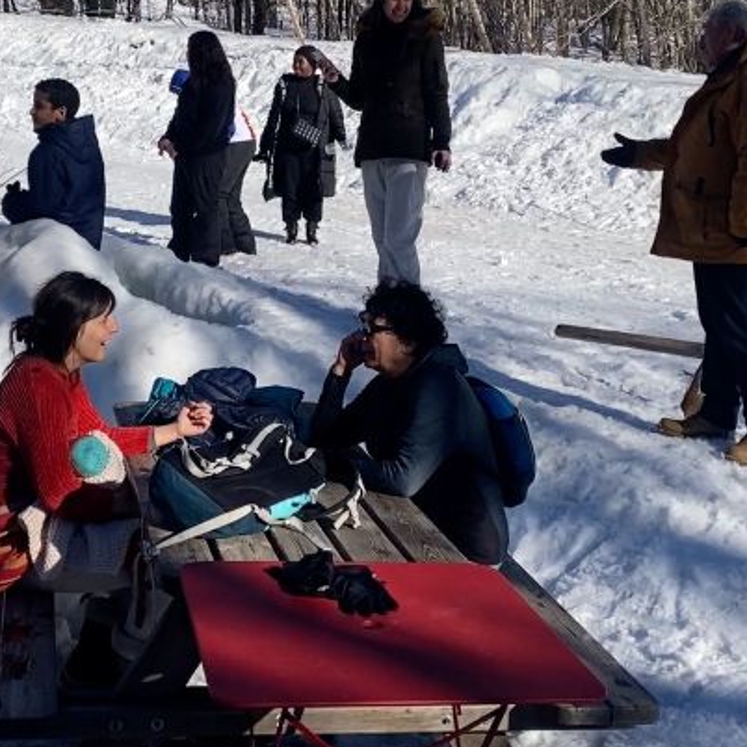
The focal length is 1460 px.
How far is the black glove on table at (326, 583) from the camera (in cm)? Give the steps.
Endpoints: (274, 566), (396, 610)
Physical size ≈ 27.2 cm
Size in the image = √((396 − 274)² + (610 − 566)²) = 130 px
Depth = focal length × physical size / size in the image = 1460 × 27.2 / 130 = 305.5 cm
